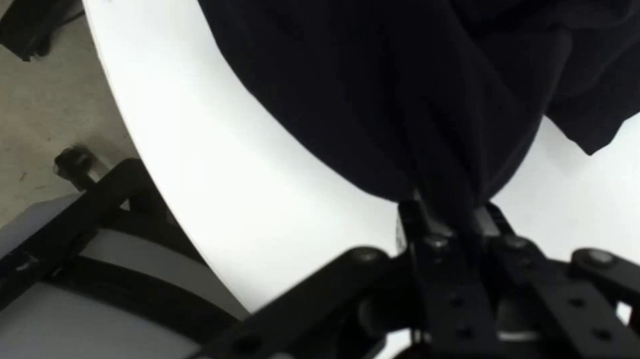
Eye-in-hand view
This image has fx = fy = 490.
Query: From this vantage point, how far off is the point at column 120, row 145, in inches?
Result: 41.6 in.
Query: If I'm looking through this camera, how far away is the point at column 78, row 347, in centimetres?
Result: 45.2 cm.
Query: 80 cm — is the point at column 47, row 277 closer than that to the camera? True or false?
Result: True.
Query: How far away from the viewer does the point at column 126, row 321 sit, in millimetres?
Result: 509 mm.
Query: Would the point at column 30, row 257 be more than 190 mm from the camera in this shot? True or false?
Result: True.
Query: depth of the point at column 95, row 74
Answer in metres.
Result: 1.019 m.
